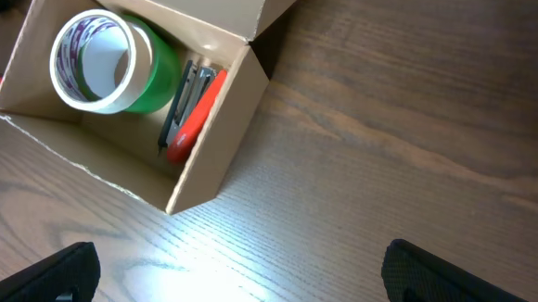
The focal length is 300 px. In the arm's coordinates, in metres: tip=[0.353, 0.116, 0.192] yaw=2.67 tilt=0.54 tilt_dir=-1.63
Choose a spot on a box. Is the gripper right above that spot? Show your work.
Box: at (209, 19)
Going straight down, the gripper lands at: (288, 202)
Gap right in the picture: about -0.046 m
Gap up in the picture: about 0.134 m
Picture right, in the arm's axes = (cos(yaw), sin(yaw)) = (cos(2.67), sin(2.67)) = (-0.891, 0.454)
Picture up, in the arm's axes = (-sin(yaw), cos(yaw)) = (-0.454, -0.891)
Move = gap right * picture right + gap up * picture up = -0.046 * (-0.891, 0.454) + 0.134 * (-0.454, -0.891) = (-0.020, -0.140) m
Goal = tip + move = (0.353, 0.116) + (-0.020, -0.140) = (0.333, -0.024) m
Length of the move = sqrt((-0.020)^2 + (-0.140)^2) = 0.141 m
Lined up (within 0.02 m)? 0.141 >= 0.02, so no
